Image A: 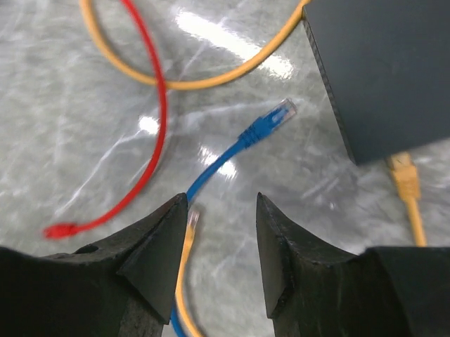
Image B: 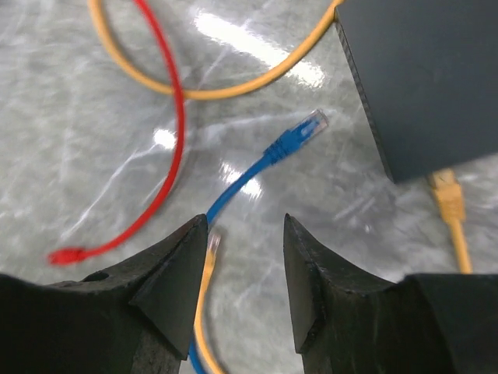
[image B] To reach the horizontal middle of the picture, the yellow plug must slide left.
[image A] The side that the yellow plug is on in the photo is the right.
